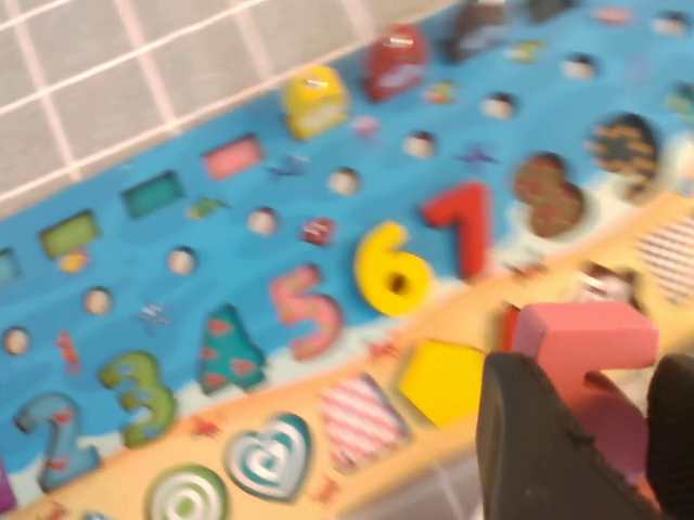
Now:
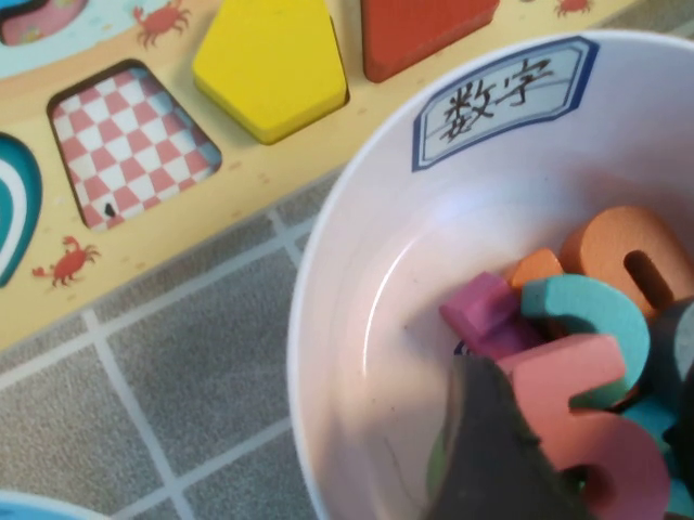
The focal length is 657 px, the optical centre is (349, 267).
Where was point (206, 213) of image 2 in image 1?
[402, 468]
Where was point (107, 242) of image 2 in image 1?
[349, 481]
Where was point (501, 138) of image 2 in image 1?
hidden
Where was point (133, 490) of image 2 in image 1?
out of view
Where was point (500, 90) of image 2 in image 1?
hidden
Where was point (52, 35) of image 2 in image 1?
[321, 353]
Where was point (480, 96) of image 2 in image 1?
hidden
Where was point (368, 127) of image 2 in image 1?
hidden
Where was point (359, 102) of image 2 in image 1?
hidden
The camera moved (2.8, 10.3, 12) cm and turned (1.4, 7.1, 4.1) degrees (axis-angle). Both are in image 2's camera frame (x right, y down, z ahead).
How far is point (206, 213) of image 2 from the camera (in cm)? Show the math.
Match in image 1: (402, 468)
Lens distortion: small
Without the rotation = (402, 468) rotated by (-1.4, -7.1, -4.1) degrees = (335, 484)
Shift in y = 484 - 213 = 271 px
Pixels from centre = 484 - 267 = 217 px
Depth = (focal length × move down - pixels from centre × move ahead) / shift = (657 × 10.3 - 217 × 12) / 271 = (6767.1 - 2604) / 271 = 4163.1 / 271 = 15.4 cm
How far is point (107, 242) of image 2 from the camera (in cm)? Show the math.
Match in image 1: (349, 481)
Lens distortion: small
Without the rotation = (349, 481) rotated by (-1.4, -7.1, -4.1) degrees = (283, 503)
Shift in y = 503 - 242 = 261 px
Pixels from centre = 503 - 267 = 236 px
Depth = (focal length × move down - pixels from centre × move ahead) / shift = (657 × 10.3 - 236 × 12) / 261 = (6767.1 - 2832) / 261 = 3935.1 / 261 = 15.1 cm
